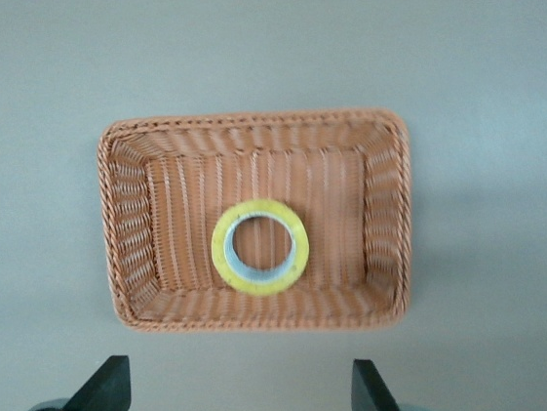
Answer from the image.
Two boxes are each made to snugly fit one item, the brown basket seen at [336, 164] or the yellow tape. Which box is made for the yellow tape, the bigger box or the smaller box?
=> the smaller box
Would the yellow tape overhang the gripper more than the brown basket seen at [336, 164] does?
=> no
